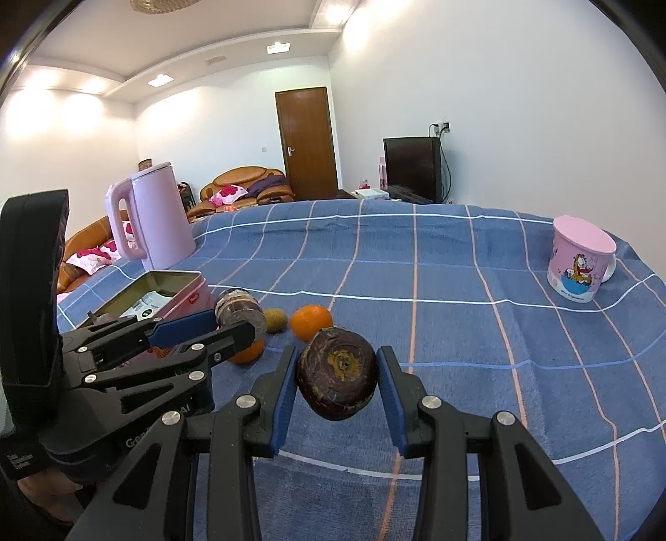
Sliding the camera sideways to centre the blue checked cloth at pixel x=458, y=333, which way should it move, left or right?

Right

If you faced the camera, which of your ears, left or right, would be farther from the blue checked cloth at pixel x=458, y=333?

Right

